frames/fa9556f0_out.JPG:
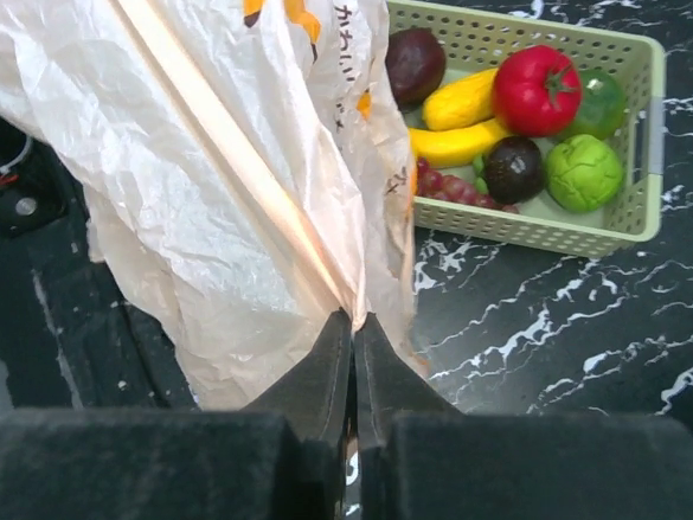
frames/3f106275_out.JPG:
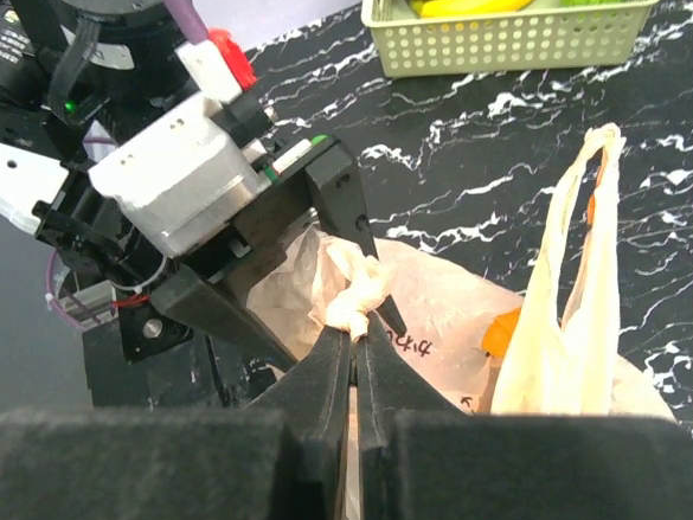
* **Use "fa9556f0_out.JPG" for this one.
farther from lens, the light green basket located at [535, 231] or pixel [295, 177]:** the light green basket located at [535, 231]
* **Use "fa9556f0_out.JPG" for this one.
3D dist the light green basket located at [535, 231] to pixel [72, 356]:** 0.44 metres
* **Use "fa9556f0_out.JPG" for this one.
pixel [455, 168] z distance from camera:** 0.52 metres
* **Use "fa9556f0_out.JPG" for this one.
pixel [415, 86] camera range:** 0.50 metres
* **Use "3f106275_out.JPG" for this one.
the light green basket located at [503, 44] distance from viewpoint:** 0.54 metres
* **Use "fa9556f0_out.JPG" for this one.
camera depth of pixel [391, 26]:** 0.52 metres
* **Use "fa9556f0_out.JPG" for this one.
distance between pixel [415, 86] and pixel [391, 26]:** 0.08 metres
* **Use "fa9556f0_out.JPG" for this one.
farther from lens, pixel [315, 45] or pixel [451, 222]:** pixel [451, 222]
